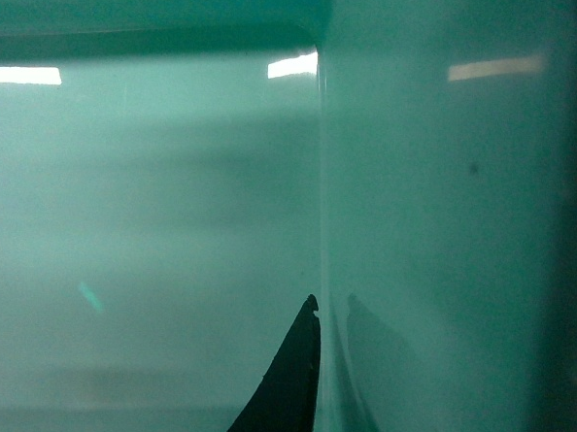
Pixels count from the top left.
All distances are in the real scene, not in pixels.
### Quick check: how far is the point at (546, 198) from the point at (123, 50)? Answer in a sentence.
My estimate is 11.9 centimetres.

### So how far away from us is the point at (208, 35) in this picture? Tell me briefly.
Approximately 11.7 centimetres.

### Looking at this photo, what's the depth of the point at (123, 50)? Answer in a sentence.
It's roughly 11.9 centimetres from the lens.

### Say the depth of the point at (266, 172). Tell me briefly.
Maybe 12.2 centimetres.

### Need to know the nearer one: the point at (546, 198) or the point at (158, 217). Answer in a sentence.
The nearer one is the point at (546, 198).

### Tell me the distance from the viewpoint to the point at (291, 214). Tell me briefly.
Roughly 12.3 centimetres from the viewpoint.

